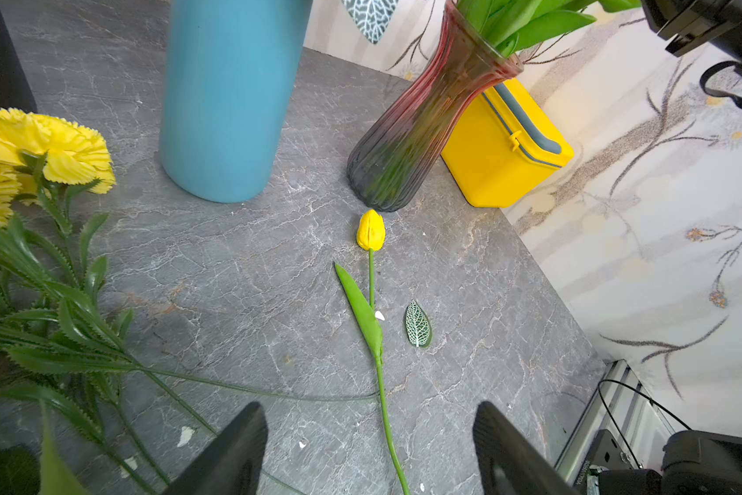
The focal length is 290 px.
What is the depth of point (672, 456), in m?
0.277
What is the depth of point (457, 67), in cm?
27.7
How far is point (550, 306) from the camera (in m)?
0.525
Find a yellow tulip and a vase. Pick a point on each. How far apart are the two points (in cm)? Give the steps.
Yellow tulip: pixel (372, 229), depth ≈ 34.1 cm
Vase: pixel (396, 152), depth ≈ 34.4 cm
Gap across the image ≈ 8.9 cm
Depth gap = 34.4 - 34.1 = 0.3 cm
Total distance = √(gap across the image² + depth gap²) = √(8.9² + 0.3²) = 8.9 cm
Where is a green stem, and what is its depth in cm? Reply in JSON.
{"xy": [138, 443], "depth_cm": 17.5}
